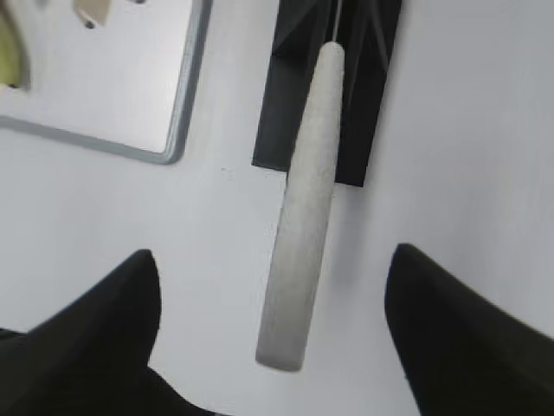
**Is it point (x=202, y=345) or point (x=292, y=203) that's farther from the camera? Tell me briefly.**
As for point (x=202, y=345) and point (x=292, y=203), the farther away is point (x=202, y=345).

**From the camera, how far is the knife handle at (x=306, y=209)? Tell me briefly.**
The range from the camera to the knife handle at (x=306, y=209) is 15.8 cm.

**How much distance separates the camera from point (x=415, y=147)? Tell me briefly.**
Point (x=415, y=147) is at a depth of 29.6 cm.

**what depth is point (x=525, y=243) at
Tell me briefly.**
From the lens, point (x=525, y=243) is about 29.9 cm away.

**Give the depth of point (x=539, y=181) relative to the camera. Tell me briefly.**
The camera is separated from point (x=539, y=181) by 29.4 cm.

